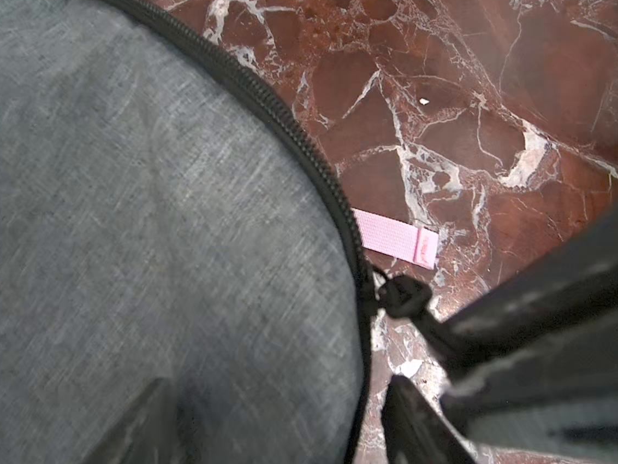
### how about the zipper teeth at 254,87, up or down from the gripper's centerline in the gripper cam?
up

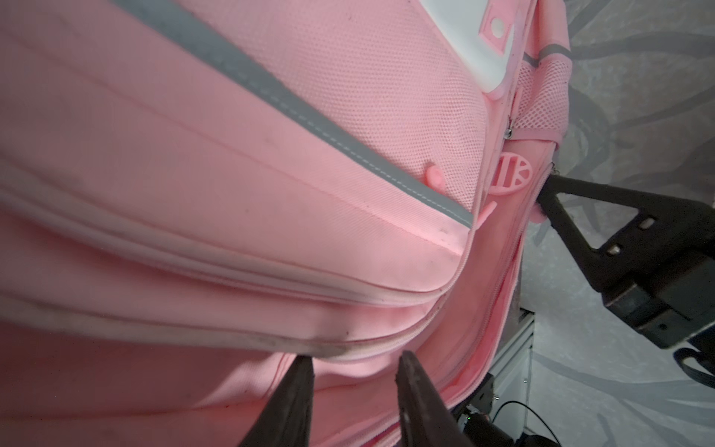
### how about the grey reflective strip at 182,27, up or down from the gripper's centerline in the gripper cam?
up

